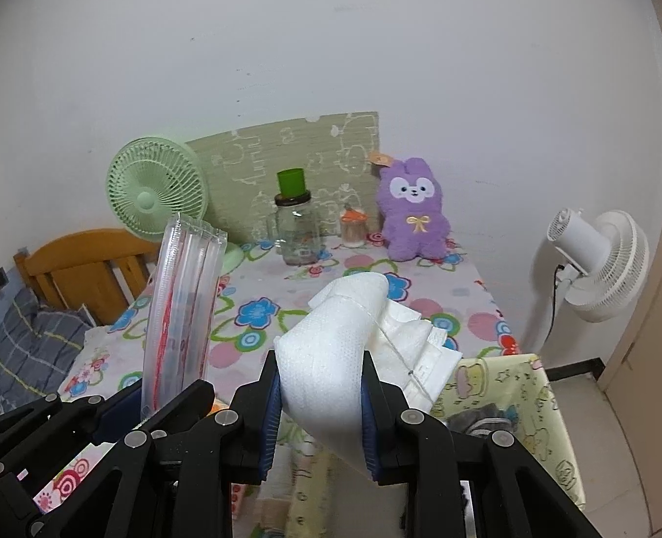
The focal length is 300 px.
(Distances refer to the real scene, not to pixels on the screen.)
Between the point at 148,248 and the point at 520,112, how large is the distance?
39.84 inches

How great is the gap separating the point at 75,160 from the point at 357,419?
1.019 meters

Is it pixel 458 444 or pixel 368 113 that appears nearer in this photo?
pixel 458 444

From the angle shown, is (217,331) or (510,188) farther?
(510,188)

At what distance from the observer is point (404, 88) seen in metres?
0.541

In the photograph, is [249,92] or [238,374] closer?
[238,374]

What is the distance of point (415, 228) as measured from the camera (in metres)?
0.547

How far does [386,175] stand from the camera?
23.35 inches

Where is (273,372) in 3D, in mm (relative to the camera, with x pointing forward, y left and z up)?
(102, 21, -37)

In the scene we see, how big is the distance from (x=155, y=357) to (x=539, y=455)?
0.886 feet

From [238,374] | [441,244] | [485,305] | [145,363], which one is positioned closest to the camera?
[145,363]

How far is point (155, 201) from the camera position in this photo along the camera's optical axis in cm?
45.4

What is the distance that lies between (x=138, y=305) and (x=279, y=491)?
0.505 m

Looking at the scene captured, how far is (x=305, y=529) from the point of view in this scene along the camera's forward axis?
0.418 feet

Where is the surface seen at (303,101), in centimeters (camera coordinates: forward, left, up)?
(57.2, 5.5, 35.9)

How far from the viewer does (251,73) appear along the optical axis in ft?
1.766

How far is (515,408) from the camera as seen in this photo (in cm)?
21.9

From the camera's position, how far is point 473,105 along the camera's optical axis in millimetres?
540

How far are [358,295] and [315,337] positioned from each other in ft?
0.104

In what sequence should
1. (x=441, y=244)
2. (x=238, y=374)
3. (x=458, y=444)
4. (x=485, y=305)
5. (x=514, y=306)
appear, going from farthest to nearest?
(x=514, y=306) > (x=441, y=244) > (x=485, y=305) > (x=238, y=374) > (x=458, y=444)

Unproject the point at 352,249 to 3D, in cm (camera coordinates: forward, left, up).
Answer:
(64.1, -4.5, 4.2)

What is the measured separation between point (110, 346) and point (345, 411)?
0.534 metres

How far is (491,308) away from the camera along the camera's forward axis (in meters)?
0.421
